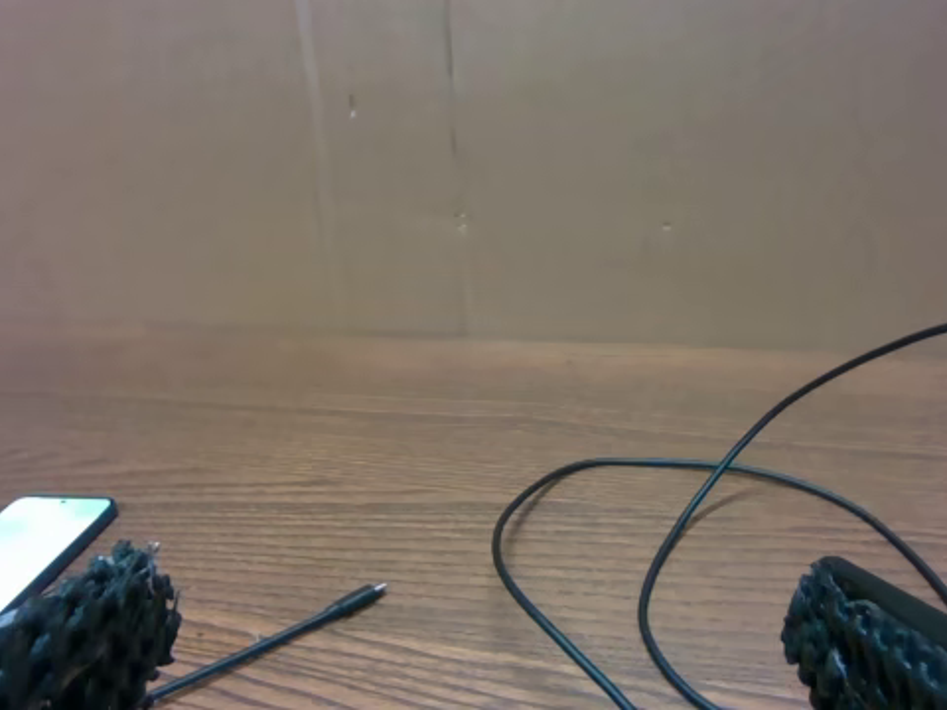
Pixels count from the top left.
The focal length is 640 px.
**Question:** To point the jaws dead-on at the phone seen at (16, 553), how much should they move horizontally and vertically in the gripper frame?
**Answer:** Left by 0.287 m, then down by 0.195 m.

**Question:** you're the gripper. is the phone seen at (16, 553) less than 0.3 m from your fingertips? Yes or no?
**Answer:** No.

